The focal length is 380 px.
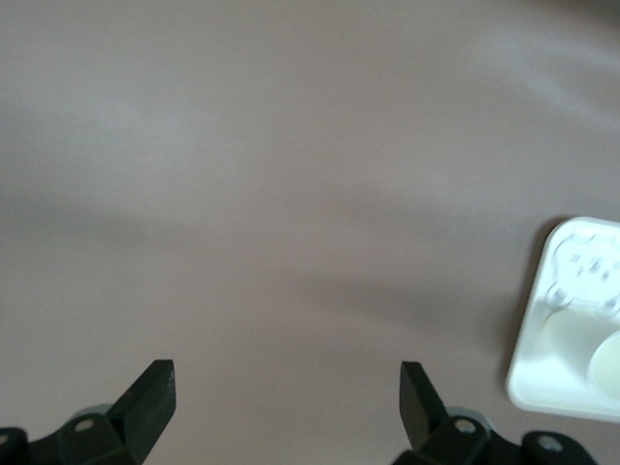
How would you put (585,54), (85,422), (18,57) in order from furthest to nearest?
(585,54) > (18,57) > (85,422)

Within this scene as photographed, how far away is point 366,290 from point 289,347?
103 mm

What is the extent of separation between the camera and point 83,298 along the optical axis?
1.284 feet

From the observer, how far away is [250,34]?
0.365 m

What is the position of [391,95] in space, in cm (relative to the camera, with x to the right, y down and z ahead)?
(8.1, -13.7, 38.1)

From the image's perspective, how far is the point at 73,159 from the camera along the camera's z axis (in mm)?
372

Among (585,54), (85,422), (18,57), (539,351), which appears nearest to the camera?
(85,422)

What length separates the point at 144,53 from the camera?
1.187 feet

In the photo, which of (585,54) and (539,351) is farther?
(539,351)

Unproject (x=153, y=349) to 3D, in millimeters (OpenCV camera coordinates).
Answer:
(-166, 125, 404)

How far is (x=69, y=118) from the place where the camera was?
36.6cm

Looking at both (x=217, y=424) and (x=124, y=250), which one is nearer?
(x=124, y=250)

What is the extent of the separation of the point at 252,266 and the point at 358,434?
23.2 centimetres

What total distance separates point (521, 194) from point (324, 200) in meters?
0.211

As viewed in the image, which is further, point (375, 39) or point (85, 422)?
point (375, 39)

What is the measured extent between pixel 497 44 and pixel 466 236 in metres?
0.194

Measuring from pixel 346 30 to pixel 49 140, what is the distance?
305mm

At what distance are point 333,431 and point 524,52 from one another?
0.453 metres

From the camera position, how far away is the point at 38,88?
361mm

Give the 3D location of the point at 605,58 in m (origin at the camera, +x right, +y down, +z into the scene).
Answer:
(0.302, -0.177, 0.389)

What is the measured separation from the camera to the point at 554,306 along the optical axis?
0.423 meters

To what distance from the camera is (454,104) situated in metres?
0.386

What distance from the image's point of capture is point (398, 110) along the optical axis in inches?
15.11
